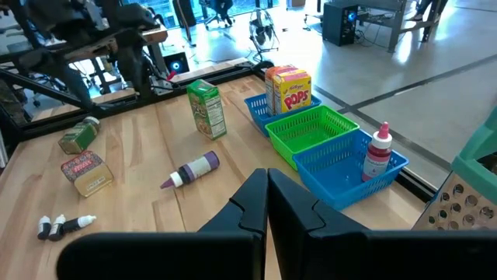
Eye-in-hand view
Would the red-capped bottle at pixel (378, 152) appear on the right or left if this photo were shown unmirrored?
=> right
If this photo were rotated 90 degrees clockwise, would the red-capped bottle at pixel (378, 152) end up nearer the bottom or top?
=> bottom
